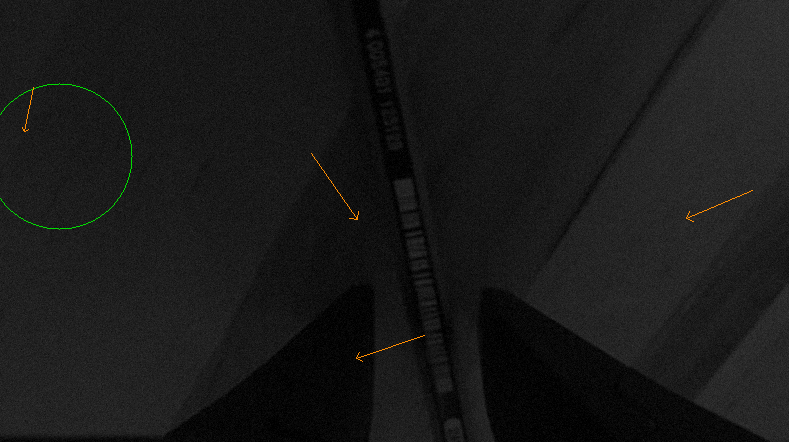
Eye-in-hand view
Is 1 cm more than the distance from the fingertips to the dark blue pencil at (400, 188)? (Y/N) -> N.
